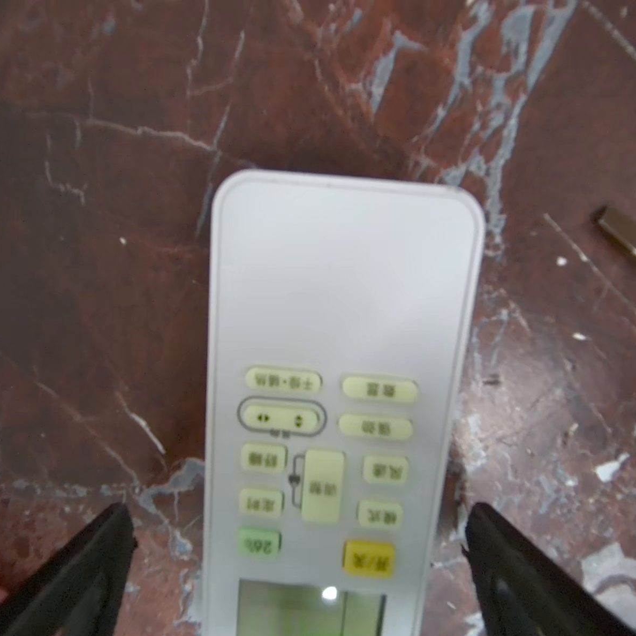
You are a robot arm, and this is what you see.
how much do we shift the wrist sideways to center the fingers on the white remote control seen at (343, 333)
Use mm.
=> Right 10 millimeters
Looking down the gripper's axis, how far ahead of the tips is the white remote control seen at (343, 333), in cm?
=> 0.7 centimeters
